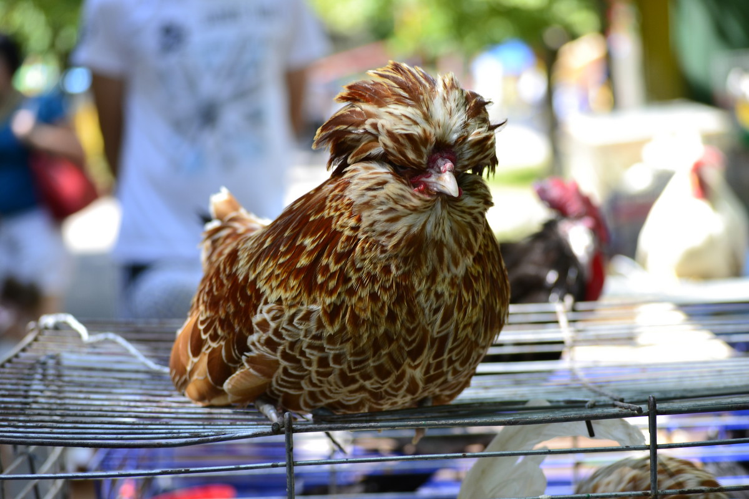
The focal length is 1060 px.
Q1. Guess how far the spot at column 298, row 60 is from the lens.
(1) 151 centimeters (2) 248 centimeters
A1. 2

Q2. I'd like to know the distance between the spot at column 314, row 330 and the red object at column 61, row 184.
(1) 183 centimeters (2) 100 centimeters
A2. 1

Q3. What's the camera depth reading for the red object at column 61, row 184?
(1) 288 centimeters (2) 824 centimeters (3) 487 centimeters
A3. 1

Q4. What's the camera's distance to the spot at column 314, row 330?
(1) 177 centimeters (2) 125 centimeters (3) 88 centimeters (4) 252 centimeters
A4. 2

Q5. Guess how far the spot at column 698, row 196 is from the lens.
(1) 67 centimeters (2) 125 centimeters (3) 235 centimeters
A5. 3

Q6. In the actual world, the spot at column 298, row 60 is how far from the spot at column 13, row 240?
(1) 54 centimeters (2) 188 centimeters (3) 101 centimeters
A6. 3

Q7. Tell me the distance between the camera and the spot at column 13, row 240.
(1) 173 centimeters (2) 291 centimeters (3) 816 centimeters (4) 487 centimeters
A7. 2

